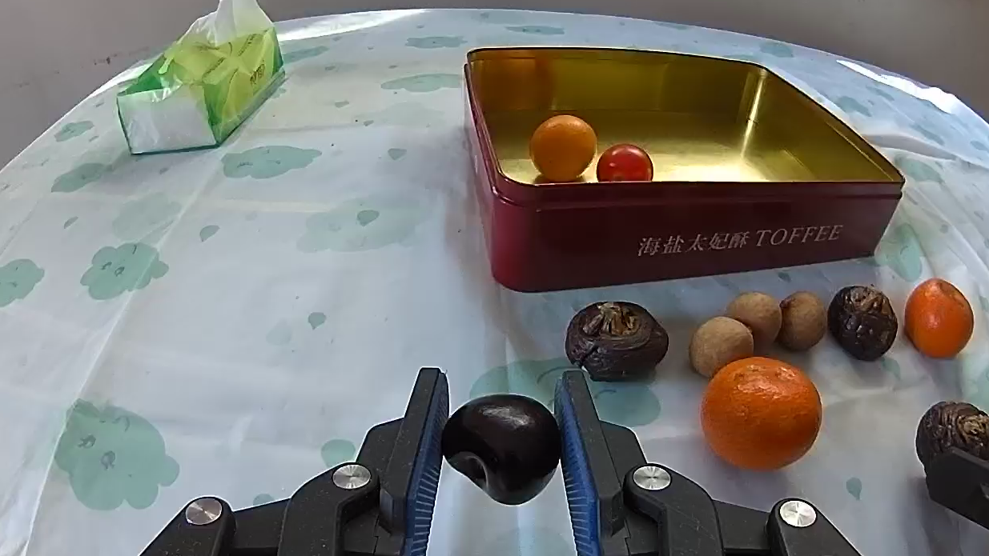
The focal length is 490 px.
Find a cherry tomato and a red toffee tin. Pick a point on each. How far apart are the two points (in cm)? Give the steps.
Cherry tomato: pixel (625, 164), depth: about 24.7 cm
Red toffee tin: pixel (697, 242), depth: about 20.4 cm
Difference in the image plane: about 4.7 cm
Depth difference = 24.7 - 20.4 = 4.3 cm
Total distance = sqrt(difference in the image plane^2 + depth difference^2) = sqrt(4.7^2 + 4.3^2) = 6.4 cm
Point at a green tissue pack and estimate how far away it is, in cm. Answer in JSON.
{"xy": [205, 90], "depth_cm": 28.5}
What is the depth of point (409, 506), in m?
0.074
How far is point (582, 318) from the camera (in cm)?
17.5
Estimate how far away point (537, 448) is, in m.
0.101
